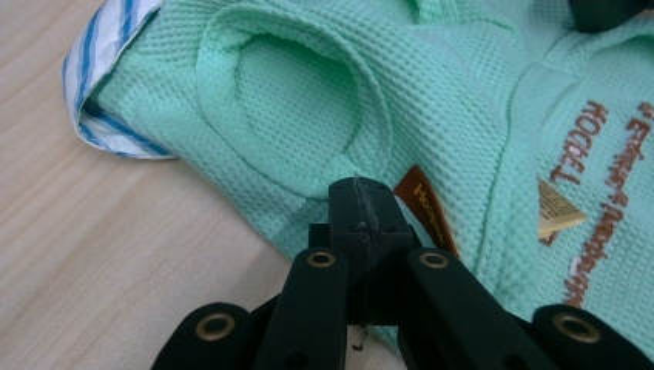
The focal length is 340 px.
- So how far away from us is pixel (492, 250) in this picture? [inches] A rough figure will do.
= 4
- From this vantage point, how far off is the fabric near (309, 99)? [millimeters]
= 110
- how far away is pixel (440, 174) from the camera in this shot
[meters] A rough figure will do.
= 0.11
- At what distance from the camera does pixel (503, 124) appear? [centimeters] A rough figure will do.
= 10
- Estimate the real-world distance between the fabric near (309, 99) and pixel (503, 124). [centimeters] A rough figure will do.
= 6
